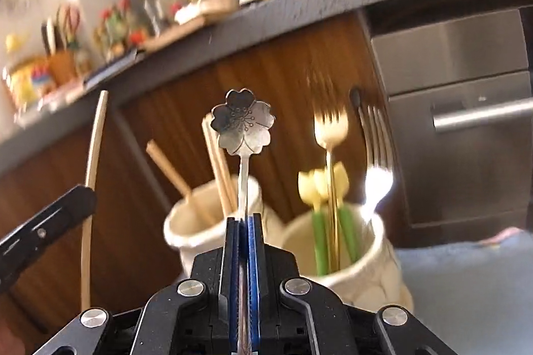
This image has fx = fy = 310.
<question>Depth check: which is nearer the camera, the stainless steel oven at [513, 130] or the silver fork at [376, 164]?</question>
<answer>The silver fork</answer>
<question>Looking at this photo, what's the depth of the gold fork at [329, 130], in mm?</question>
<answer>228 millimeters</answer>
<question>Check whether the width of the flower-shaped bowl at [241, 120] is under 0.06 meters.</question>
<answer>Yes</answer>
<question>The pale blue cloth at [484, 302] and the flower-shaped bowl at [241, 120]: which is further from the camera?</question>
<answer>The pale blue cloth</answer>
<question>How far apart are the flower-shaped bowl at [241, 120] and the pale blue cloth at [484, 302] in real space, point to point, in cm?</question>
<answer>26.0 centimeters</answer>
